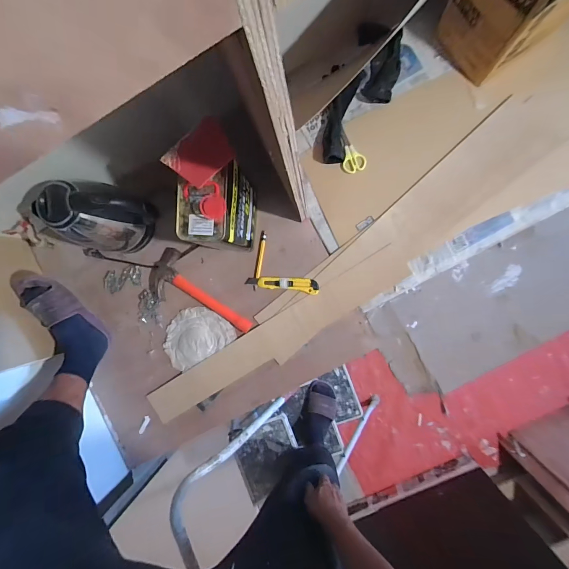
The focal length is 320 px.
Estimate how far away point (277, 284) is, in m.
0.753
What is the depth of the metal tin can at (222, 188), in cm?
65.5
